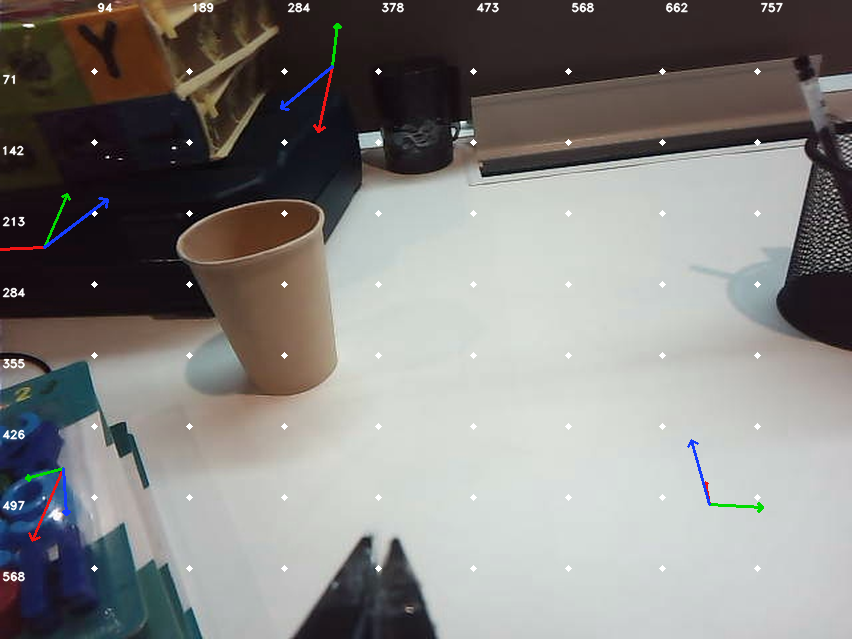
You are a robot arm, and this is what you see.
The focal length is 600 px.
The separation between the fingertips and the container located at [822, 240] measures 32.0 centimetres.
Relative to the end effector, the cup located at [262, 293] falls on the left.
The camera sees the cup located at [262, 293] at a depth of 30.4 centimetres.
